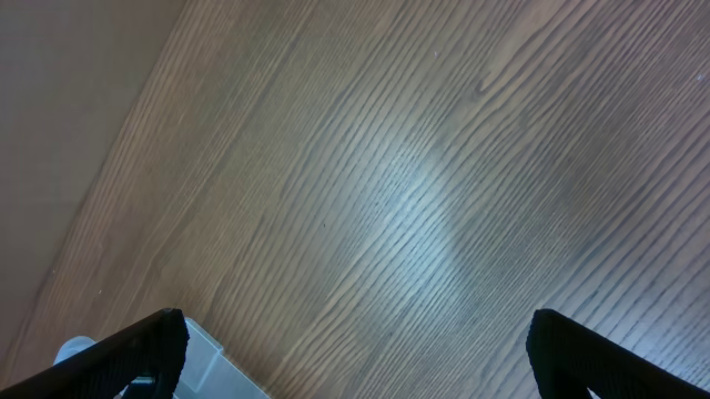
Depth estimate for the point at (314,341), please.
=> roughly 40.2 centimeters
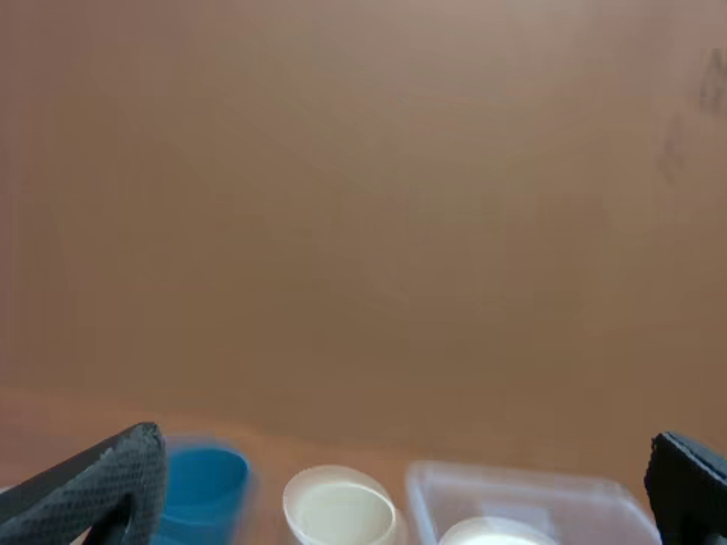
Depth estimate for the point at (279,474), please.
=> roughly 66.7 centimeters
